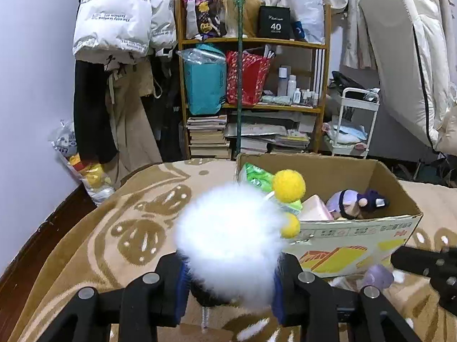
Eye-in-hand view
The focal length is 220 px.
<question>Which is closer to the camera if you compare the yellow plush at column 287, row 182 and the black box at column 274, row 19? Use a full sentence.</question>
<answer>Between the yellow plush at column 287, row 182 and the black box at column 274, row 19, the one that comes first in depth is the yellow plush.</answer>
<question>Find the true width of the yellow plush at column 287, row 182. Answer in cm. Tell me briefly.</question>
<answer>The yellow plush at column 287, row 182 is roughly 1.5cm across.</answer>
